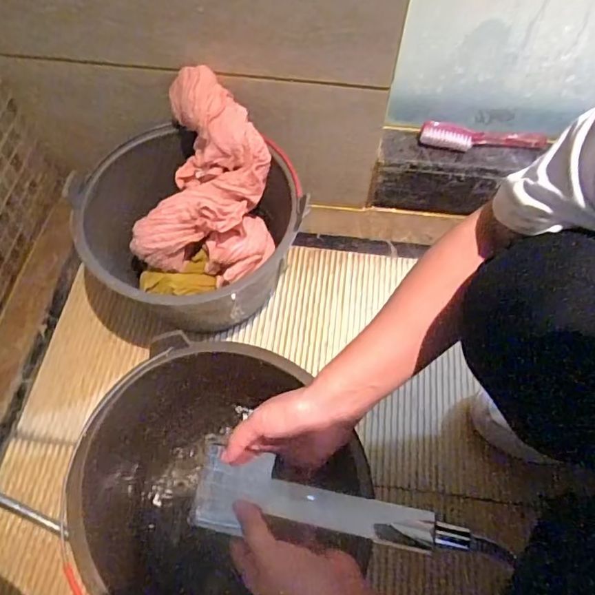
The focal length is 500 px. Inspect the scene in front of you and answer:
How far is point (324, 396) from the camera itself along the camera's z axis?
456 mm

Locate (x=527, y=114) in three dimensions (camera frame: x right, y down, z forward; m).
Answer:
(0.341, -0.271, 0.741)

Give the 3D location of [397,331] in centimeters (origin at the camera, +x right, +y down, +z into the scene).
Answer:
(9.1, 3.1, 45.7)

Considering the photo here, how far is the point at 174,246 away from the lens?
2.192 feet

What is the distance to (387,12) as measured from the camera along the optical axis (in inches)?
21.95

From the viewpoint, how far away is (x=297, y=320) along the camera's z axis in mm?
739

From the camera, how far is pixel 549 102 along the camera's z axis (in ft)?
2.36

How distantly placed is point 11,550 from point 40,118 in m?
0.59

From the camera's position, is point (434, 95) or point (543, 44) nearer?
point (543, 44)

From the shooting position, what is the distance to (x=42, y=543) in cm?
60.0

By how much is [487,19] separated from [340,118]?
8.60 inches

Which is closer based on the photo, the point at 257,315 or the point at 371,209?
the point at 257,315

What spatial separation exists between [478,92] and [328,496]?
58.9cm

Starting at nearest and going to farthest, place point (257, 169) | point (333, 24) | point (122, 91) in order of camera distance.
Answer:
point (333, 24), point (257, 169), point (122, 91)

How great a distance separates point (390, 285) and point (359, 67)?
31.4 centimetres

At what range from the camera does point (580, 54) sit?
657mm

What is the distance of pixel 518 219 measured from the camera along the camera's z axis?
0.38 metres

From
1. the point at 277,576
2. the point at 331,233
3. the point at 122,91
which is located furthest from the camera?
the point at 331,233

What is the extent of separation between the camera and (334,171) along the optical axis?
0.80 meters

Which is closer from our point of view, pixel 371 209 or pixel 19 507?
pixel 19 507

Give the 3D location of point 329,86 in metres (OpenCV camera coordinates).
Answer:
(0.042, -0.276, 0.654)

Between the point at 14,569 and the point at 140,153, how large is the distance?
1.734 feet

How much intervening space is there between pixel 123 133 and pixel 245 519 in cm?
62.5
